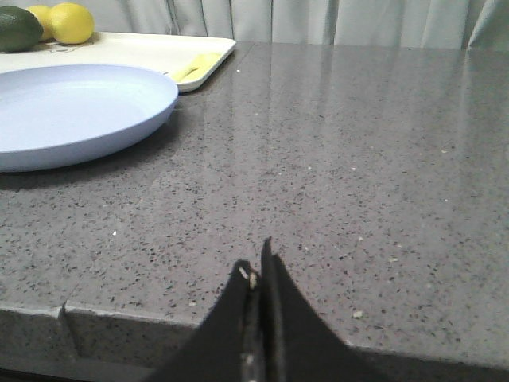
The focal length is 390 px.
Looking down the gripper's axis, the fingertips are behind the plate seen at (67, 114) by 0.29 m.
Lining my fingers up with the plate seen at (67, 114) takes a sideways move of 0.19 m to the left.
